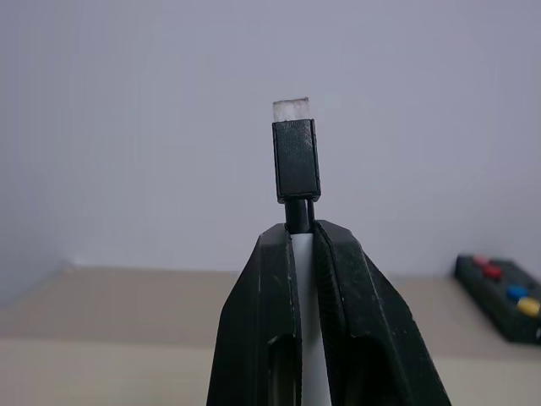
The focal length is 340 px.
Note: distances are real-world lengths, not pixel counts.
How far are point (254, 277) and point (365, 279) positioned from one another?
2.3 centimetres

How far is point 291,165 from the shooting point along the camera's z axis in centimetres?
10.0

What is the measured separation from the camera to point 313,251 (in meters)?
0.093

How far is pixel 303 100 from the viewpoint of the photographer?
0.346 ft

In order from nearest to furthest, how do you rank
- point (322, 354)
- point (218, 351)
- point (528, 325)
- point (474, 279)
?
1. point (218, 351)
2. point (322, 354)
3. point (528, 325)
4. point (474, 279)

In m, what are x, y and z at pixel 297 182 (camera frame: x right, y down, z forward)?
(0.008, -0.007, 0.099)

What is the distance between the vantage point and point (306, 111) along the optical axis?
0.104 meters

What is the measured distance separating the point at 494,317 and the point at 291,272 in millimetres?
466

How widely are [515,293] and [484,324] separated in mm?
57

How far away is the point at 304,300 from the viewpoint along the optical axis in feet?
0.293

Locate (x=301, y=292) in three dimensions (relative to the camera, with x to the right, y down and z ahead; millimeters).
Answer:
(8, 24, 90)

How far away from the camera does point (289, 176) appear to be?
0.100m

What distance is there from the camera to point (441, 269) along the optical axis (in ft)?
1.798

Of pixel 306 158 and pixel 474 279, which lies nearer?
pixel 306 158

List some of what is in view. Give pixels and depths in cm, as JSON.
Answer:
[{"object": "marker", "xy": [295, 161], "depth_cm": 10.0}]

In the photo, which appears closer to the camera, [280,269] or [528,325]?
[280,269]

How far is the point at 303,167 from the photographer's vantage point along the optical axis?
100 millimetres
